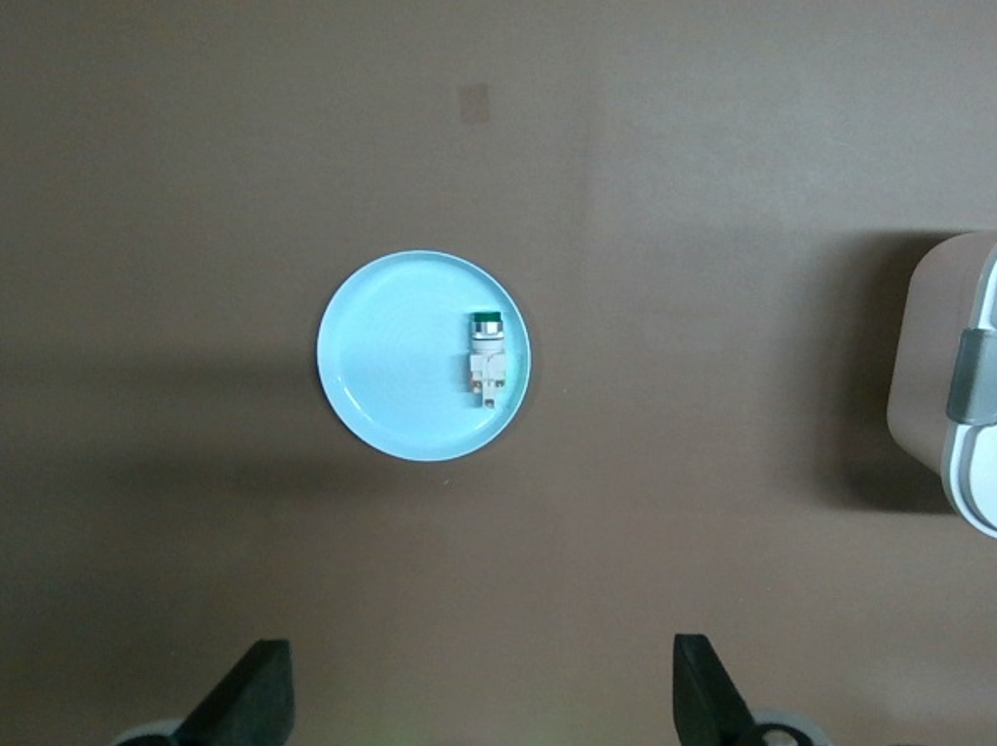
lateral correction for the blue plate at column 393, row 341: left
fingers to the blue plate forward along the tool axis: 0.42 m
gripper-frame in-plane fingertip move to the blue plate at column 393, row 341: left by 0.11 m, up by 0.08 m
